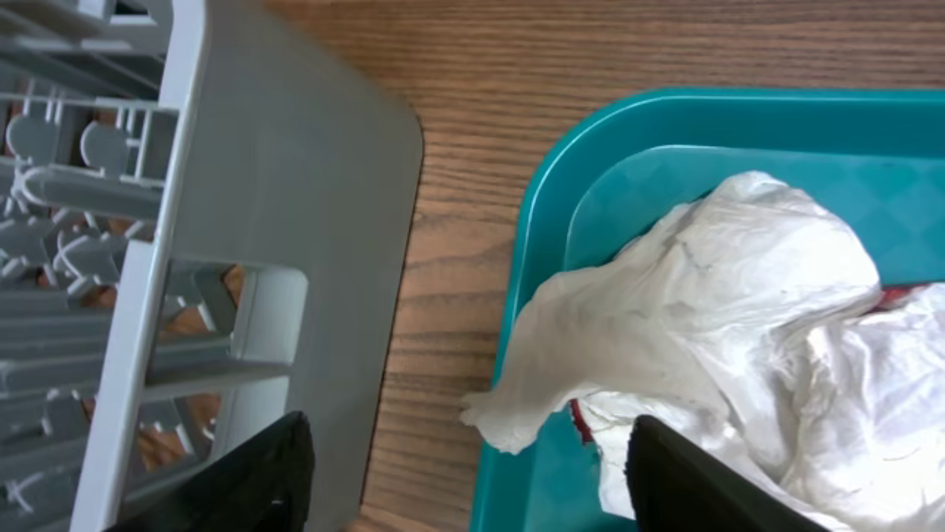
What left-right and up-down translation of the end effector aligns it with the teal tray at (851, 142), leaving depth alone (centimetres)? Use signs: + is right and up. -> [+11.9, +4.4]
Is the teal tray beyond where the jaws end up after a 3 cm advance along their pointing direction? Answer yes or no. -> yes
